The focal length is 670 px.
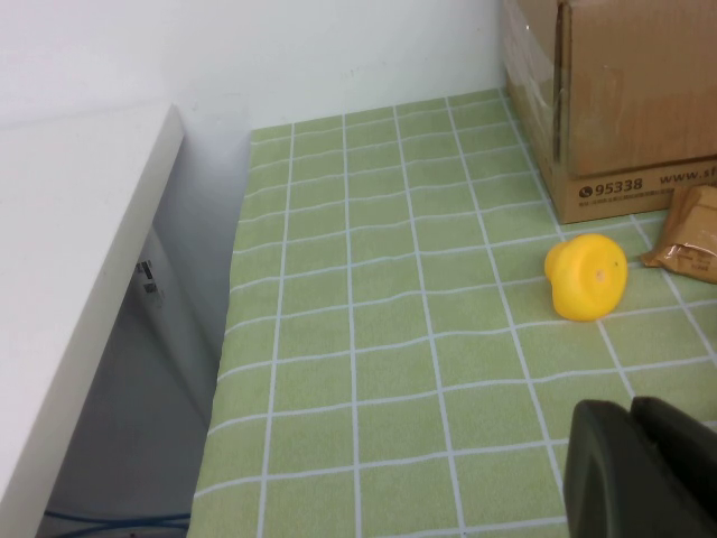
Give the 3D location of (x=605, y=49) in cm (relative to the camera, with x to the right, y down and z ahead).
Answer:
(13.5, -12.3, 36.7)

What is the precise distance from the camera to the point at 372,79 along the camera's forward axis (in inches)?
23.33

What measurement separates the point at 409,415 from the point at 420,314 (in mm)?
75

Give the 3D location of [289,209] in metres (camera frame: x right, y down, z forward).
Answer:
(-0.050, -0.053, 0.520)

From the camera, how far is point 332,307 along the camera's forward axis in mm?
429

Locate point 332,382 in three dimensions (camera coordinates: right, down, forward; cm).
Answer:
(-1.3, 6.0, 38.4)

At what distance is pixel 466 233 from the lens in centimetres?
46.3

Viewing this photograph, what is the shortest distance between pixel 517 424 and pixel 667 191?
0.640ft

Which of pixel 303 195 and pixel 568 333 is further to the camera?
pixel 303 195

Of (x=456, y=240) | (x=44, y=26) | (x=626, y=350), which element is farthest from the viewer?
(x=44, y=26)

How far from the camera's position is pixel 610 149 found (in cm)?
40.9

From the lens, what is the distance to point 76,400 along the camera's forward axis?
40.0 centimetres

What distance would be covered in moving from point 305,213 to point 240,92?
0.162 m

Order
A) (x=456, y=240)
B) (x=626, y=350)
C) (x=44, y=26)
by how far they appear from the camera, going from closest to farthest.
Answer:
(x=626, y=350) < (x=456, y=240) < (x=44, y=26)

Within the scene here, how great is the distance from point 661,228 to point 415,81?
0.256 m

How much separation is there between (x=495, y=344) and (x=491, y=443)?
0.217ft

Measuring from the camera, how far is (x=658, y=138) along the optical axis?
0.403 meters

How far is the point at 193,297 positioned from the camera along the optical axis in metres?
0.758

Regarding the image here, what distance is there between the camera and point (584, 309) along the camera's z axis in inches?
14.76

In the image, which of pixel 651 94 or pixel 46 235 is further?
pixel 46 235

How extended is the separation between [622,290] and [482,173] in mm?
165

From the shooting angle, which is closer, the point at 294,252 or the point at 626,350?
the point at 626,350

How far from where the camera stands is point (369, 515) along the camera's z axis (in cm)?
32.0
